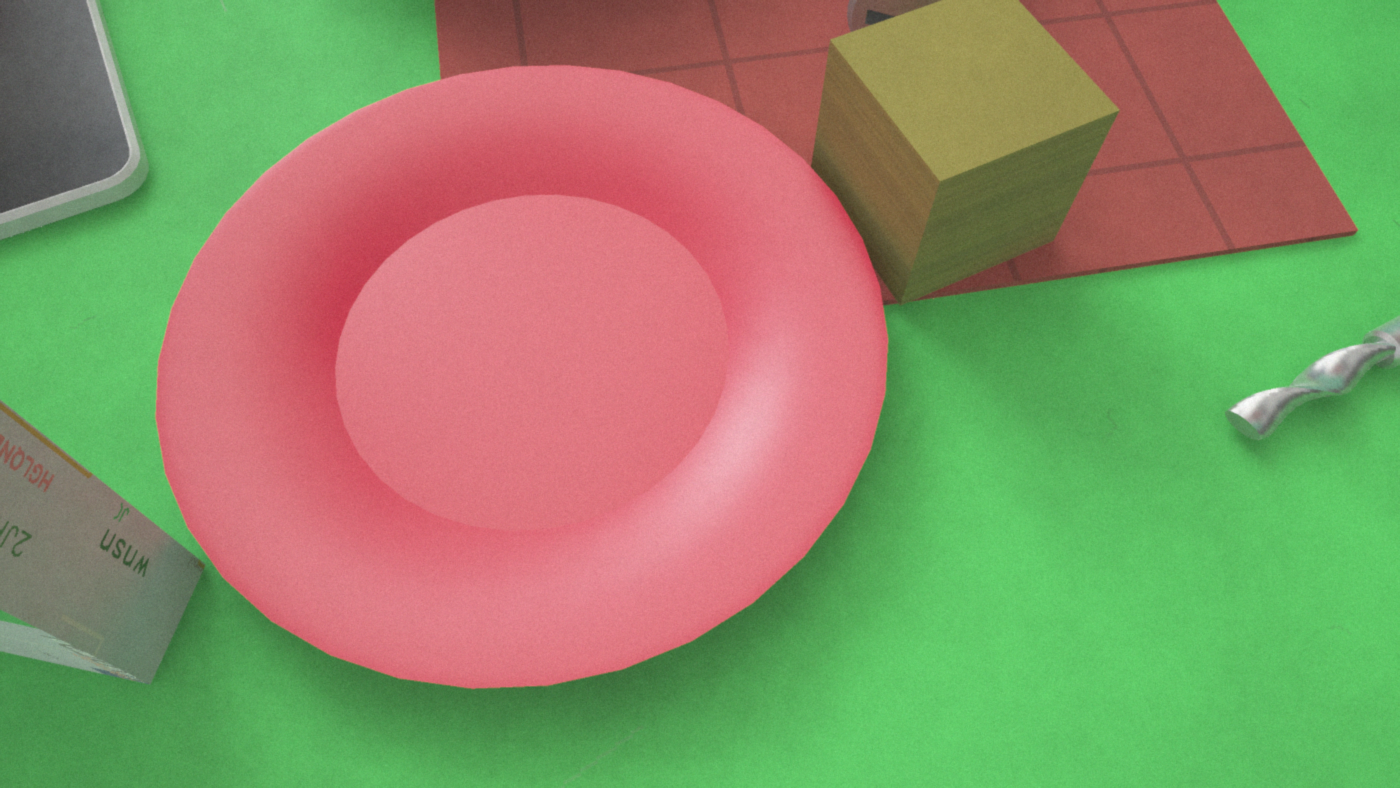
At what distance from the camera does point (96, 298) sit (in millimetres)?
261

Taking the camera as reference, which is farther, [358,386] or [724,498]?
[358,386]

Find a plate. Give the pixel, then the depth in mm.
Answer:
[521,376], 244 mm

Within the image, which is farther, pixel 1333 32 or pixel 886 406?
pixel 1333 32

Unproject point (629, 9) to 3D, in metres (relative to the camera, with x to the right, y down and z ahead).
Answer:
(-0.022, -0.118, 0.311)

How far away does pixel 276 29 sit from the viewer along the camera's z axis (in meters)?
0.309

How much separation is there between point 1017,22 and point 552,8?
14.3 centimetres

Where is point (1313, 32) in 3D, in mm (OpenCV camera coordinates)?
(188, -111, 312)

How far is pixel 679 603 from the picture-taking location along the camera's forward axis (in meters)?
0.207

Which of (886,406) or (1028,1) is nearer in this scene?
(886,406)

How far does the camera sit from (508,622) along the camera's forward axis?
206mm

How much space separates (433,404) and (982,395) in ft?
0.435

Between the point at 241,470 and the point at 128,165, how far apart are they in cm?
10.7

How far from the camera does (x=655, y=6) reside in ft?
1.023

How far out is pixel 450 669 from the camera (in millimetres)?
199

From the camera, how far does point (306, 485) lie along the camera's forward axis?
22.3cm

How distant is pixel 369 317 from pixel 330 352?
0.043 ft

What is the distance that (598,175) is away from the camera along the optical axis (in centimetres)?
27.0
